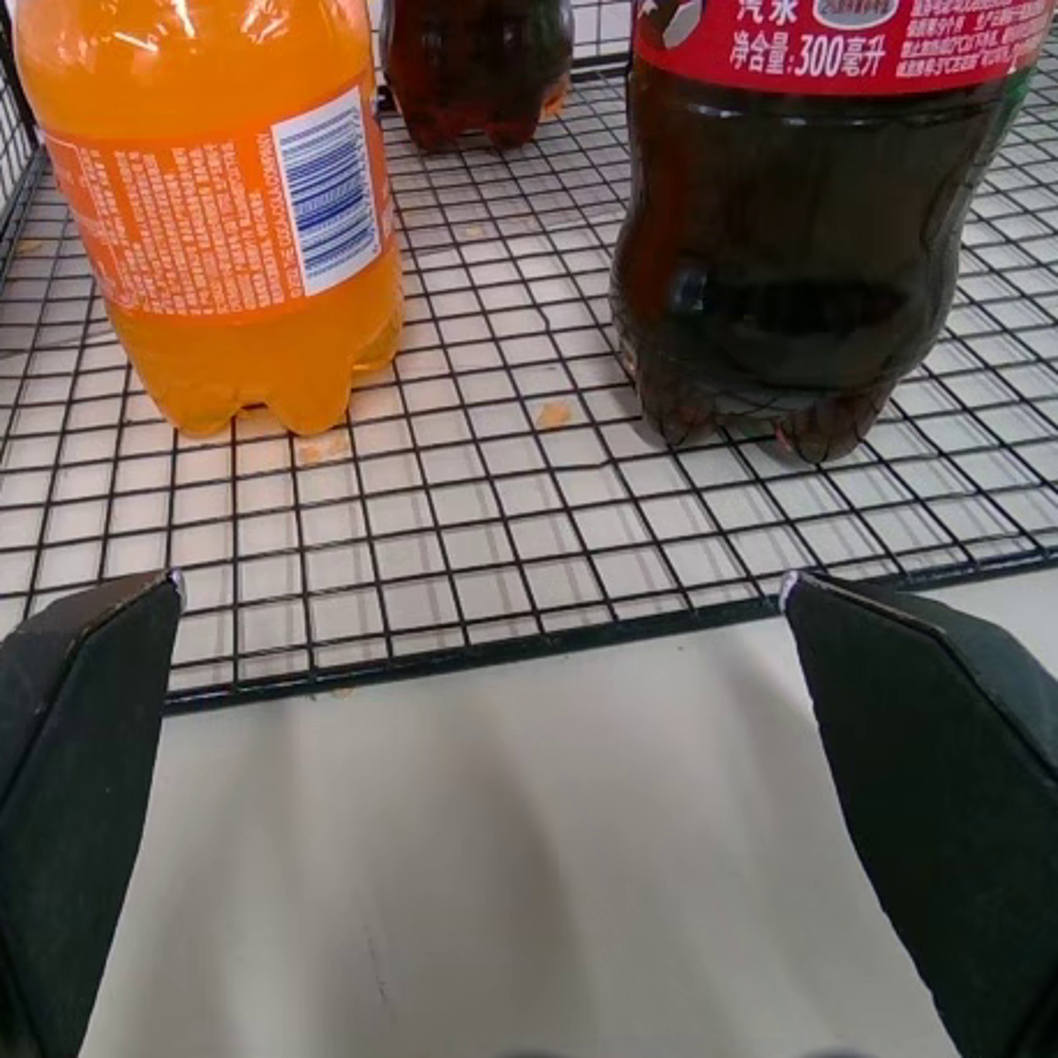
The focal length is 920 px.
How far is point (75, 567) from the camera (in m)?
0.184
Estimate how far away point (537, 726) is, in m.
0.147
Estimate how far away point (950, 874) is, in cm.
7.4
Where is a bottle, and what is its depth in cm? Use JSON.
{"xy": [209, 125], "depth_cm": 15.1}
